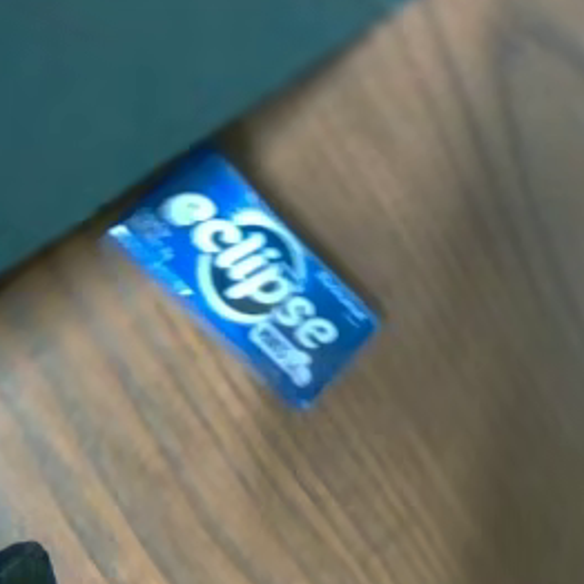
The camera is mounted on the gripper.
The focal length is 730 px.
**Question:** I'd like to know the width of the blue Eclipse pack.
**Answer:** 0.036 m.

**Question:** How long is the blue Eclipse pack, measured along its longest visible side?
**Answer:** 0.075 m.

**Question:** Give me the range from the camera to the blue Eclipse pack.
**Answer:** 0.207 m.

